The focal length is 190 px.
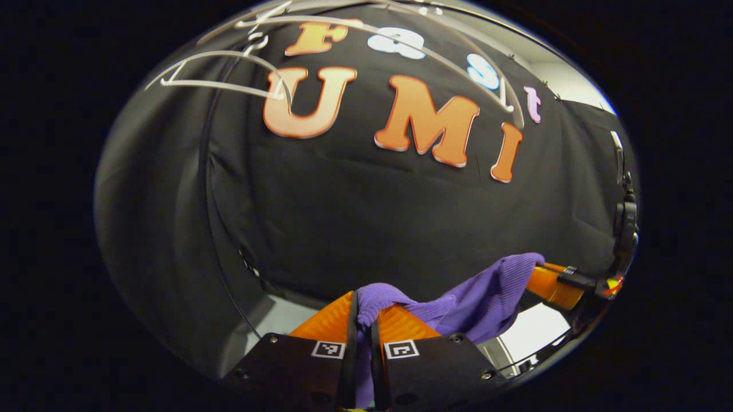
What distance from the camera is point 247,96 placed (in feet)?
1.370

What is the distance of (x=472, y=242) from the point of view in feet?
1.826

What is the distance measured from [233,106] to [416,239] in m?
0.827

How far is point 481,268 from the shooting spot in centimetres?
59.2

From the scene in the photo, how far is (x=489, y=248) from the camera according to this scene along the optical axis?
0.571 metres

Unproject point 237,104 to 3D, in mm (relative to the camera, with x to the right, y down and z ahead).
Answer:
(-459, -423, 423)

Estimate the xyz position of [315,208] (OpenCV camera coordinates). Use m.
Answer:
(-0.145, -0.001, 0.511)

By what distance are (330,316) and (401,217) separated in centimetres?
45.0

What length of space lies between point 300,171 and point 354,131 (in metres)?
0.195

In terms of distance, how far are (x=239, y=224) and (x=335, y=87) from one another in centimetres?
57.0

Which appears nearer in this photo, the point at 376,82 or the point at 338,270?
the point at 376,82

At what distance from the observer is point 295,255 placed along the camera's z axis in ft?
1.791

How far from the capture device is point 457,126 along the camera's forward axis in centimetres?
45.0

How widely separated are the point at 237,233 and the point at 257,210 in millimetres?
114

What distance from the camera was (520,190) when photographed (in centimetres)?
52.2

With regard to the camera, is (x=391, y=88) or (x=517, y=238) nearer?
(x=391, y=88)

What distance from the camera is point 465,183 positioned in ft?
1.651

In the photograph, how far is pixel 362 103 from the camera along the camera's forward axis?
439 millimetres

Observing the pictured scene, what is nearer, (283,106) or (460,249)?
(283,106)

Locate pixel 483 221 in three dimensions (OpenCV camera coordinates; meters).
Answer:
(0.403, 0.048, 0.539)

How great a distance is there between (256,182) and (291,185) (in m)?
0.131
